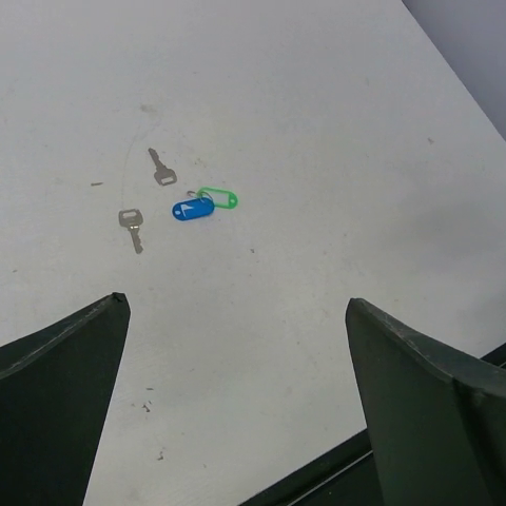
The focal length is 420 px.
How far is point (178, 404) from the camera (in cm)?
37.9
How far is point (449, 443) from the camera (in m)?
0.073
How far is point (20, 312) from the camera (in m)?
0.367
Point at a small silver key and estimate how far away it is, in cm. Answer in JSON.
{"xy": [130, 216], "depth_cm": 44.1}
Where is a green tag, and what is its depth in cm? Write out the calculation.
Position in the image: (226, 200)
Edges: (197, 193), (237, 201)
Apparent size = √((237 − 197)² + (201 − 193)²) = 41 px
True size ≈ 4.8 cm
Depth = focal length × true size / apparent size = 420 × 4.8 / 41 = 49.2 cm
